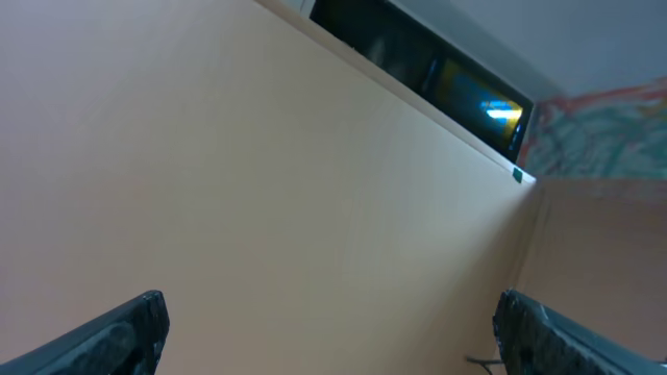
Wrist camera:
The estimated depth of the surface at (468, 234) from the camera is 939 mm.
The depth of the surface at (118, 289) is 579 mm.
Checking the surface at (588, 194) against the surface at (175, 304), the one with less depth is the surface at (175, 304).
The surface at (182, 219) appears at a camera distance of 613 mm.
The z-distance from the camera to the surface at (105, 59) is 537 mm.
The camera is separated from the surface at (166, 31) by 570 mm.
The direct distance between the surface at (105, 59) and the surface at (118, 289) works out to 383 mm.
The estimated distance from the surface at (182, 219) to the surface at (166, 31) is 326 mm.
